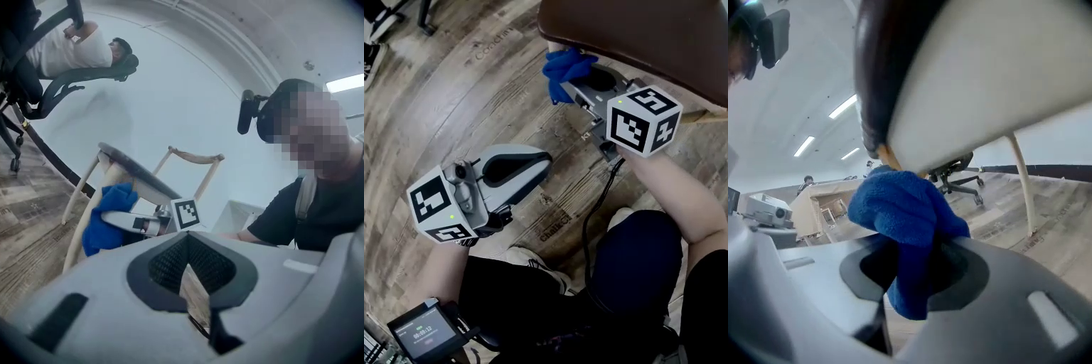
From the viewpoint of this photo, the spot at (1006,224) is 352 millimeters away.
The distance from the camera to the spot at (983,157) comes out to 1149 millimeters.
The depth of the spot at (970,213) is 615 millimeters.
